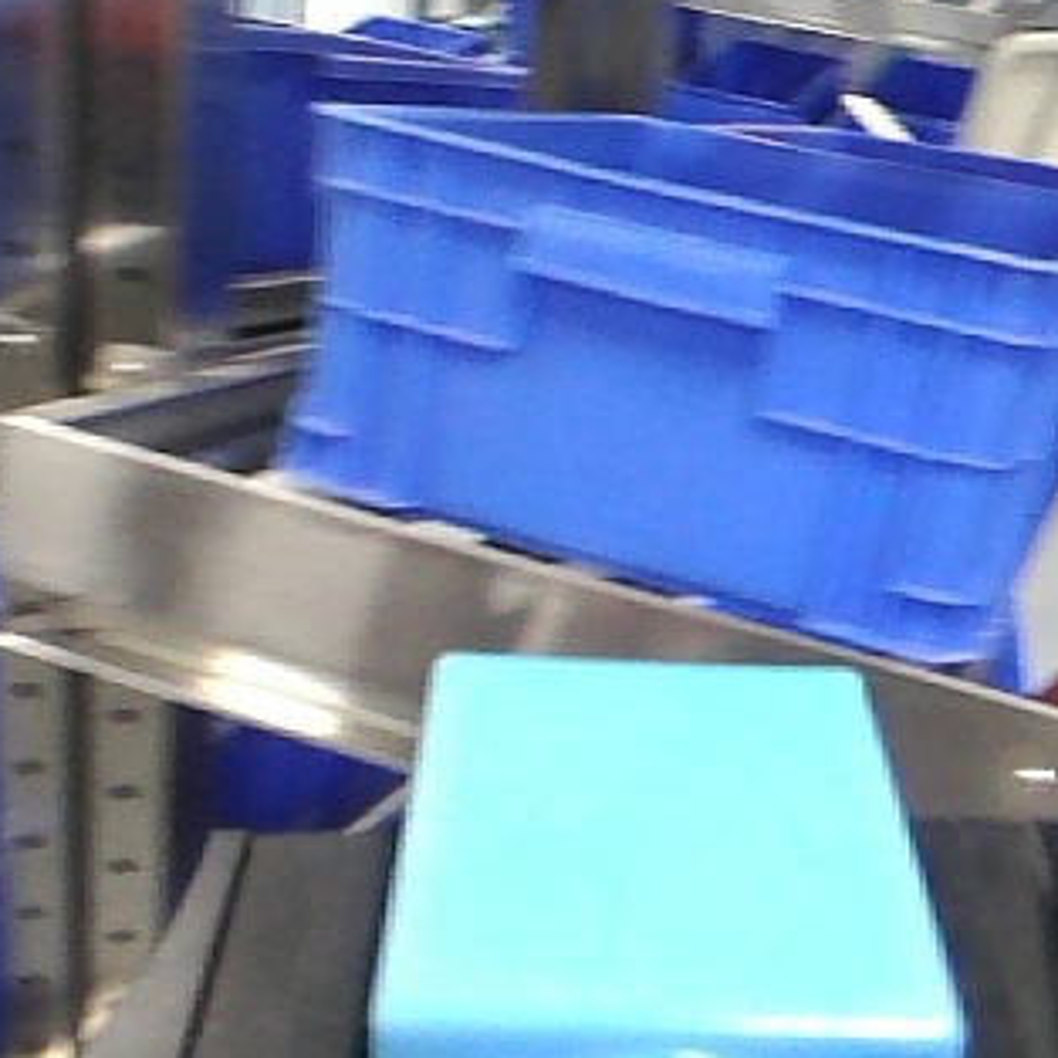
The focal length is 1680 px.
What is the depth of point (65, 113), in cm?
80.7
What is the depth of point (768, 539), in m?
0.672
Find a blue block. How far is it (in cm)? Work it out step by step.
Pixel: (670, 1032)
Edges: (373, 1008), (958, 1008)
Apparent size = 958 - 373 = 585 px
Physical size ≈ 3.0 cm
Depth = focal length * physical size / apparent size = 1680 * 3.0 / 585 = 8.6 cm
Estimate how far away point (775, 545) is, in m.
0.672
